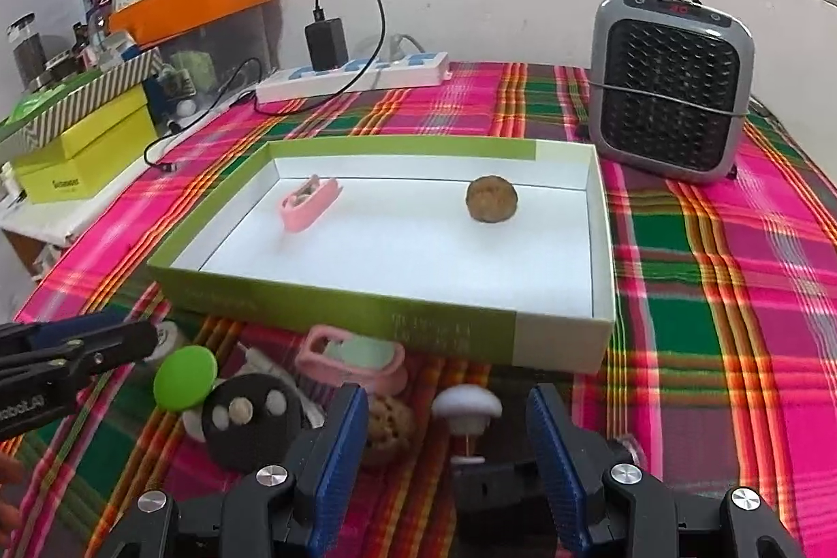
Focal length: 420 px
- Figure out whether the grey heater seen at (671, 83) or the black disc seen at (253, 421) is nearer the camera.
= black disc
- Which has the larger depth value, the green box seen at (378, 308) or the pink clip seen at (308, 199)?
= pink clip
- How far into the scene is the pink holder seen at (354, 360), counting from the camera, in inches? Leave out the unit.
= 6.3
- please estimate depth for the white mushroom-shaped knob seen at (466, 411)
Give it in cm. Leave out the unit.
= 14.3
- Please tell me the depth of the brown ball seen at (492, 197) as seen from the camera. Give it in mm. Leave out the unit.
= 233
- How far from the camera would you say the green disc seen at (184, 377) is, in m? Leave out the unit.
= 0.148
